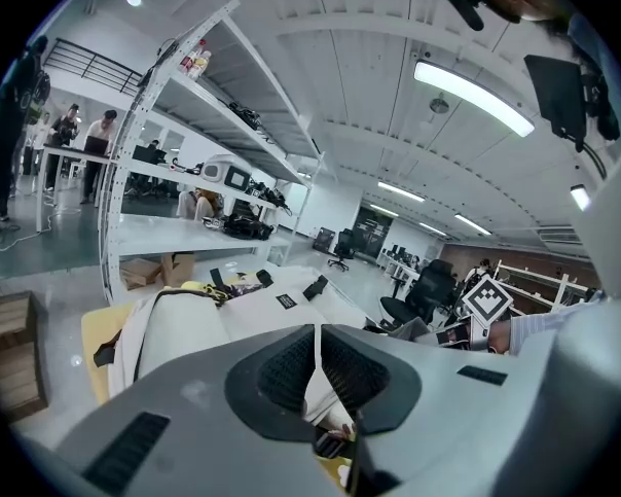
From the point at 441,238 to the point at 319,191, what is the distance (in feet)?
14.97

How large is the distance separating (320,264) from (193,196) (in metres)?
3.14

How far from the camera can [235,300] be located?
0.30m

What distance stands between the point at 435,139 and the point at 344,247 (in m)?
3.42

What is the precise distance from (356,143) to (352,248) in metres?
2.88

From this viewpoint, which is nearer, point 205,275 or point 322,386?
point 322,386

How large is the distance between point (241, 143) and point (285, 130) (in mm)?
627

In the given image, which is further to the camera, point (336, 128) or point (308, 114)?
point (336, 128)

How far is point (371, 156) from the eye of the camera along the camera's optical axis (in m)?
3.19

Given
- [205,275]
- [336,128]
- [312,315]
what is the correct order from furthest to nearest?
1. [336,128]
2. [205,275]
3. [312,315]

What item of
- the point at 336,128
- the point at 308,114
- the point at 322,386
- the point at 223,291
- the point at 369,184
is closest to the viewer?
the point at 322,386

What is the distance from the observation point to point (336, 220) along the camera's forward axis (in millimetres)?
5248

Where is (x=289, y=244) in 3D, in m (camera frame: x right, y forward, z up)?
(-0.303, 2.226, 0.060)

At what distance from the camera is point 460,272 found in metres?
3.77

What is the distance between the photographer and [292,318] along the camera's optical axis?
0.28 m

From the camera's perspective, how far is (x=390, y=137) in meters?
2.22

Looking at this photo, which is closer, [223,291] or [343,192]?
[223,291]

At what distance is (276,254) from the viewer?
267.2 centimetres

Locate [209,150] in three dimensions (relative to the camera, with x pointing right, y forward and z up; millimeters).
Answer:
(-2925, 3621, 2812)

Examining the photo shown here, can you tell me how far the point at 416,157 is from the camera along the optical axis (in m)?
2.38

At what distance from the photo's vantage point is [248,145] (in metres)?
1.16

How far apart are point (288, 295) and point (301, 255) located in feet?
12.80

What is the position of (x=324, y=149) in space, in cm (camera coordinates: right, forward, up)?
(32.2, 337.4, 237.9)
